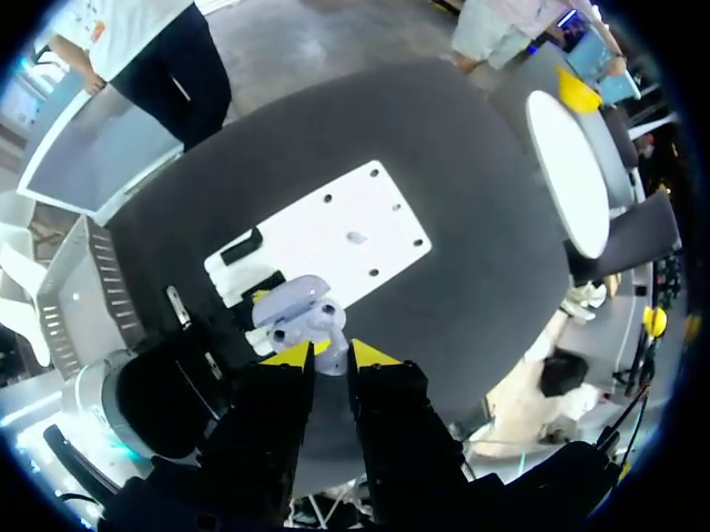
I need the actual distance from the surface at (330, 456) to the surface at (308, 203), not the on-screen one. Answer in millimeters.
413
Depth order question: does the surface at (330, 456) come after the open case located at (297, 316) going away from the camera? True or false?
true
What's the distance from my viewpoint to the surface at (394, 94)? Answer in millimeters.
347
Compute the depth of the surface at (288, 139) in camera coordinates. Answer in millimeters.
322
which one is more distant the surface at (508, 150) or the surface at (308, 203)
surface at (508, 150)
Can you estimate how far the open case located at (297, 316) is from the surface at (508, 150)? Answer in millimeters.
526
